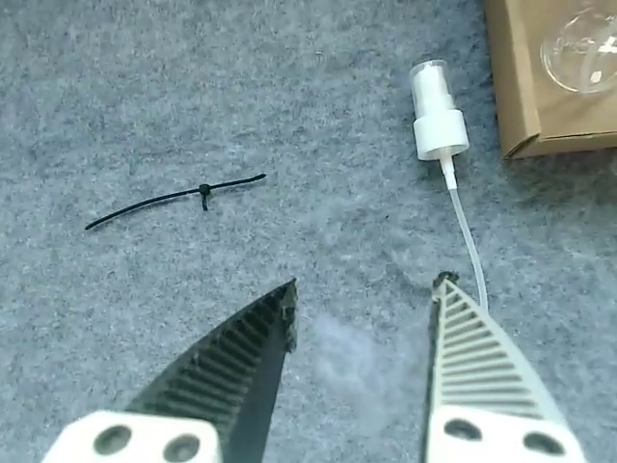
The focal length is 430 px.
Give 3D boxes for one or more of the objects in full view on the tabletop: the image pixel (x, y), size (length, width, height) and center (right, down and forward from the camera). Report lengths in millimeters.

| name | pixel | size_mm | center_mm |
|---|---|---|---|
| white spray pump | [440, 130] | [110, 21, 20] | [62, -21, 196] |

